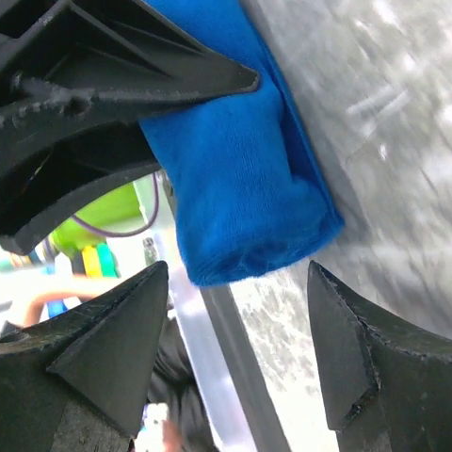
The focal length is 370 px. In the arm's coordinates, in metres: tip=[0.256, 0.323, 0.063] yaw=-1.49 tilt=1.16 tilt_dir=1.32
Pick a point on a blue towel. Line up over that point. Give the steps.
Blue towel: at (255, 212)
Going straight down, the gripper lands at: (236, 269)
Error right in the image ≈ 0.005 m
Error up in the image ≈ 0.029 m
Image right, in the arm's axes = (cos(yaw), sin(yaw)) = (cos(-1.49), sin(-1.49)) = (0.081, -0.997)
Image up, in the arm's axes = (-sin(yaw), cos(yaw)) = (0.997, 0.081)
Move = error right · image right + error up · image up = 0.005 · (0.081, -0.997) + 0.029 · (0.997, 0.081) = (0.029, -0.003) m
Goal = tip + move = (0.256, 0.323) + (0.029, -0.003) = (0.285, 0.320) m
Length of the move = √(0.029² + (-0.003)²) = 0.029 m
Lined up before the move (within 0.02 m)? 0.029 ≥ 0.02, so no
